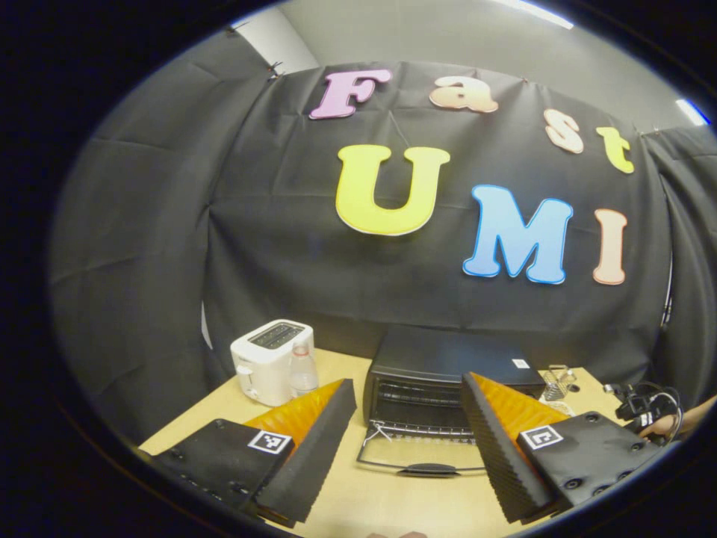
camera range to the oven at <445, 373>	36.8 centimetres
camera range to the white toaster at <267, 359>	44.6 centimetres
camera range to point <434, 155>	65.1 centimetres
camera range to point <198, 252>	75.2 centimetres
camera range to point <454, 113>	62.3 centimetres
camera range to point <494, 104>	57.9 centimetres
